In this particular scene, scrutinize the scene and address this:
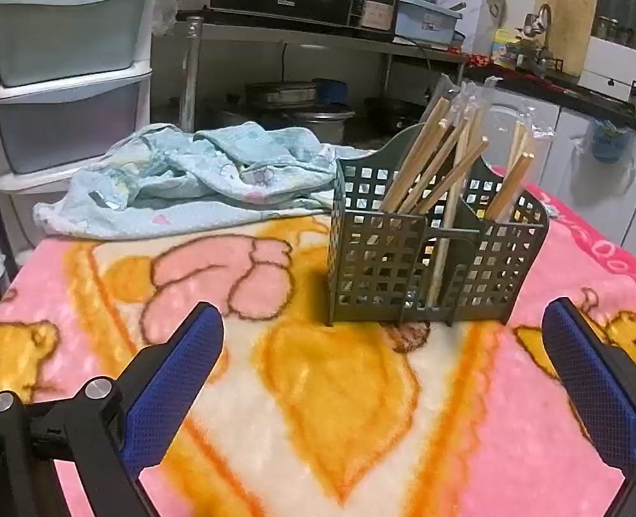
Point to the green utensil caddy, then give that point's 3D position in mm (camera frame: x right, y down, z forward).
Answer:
(429, 252), at (89, -4, 308)

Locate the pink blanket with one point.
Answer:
[377, 497]

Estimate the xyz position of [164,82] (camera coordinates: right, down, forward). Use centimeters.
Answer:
(-44.5, -46.5, 95.6)

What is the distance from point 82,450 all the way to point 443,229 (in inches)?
10.81

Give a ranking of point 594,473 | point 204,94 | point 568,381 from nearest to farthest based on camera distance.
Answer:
point 568,381, point 594,473, point 204,94

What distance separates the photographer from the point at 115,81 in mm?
576

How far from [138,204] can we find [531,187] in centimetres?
67.4

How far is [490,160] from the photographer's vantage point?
57.22 inches

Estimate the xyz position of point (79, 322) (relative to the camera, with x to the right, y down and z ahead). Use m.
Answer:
(-0.201, 0.060, 0.283)

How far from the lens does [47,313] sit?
283 millimetres

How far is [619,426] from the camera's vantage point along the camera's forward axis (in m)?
0.06

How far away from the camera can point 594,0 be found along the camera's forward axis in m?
1.23

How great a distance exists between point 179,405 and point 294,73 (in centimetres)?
136.0

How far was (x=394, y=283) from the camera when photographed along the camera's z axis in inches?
12.32

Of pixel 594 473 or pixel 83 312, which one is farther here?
pixel 83 312

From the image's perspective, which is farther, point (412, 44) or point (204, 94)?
point (412, 44)

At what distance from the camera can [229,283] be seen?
360 millimetres

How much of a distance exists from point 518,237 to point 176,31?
68.4 cm

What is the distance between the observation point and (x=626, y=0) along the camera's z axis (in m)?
1.21
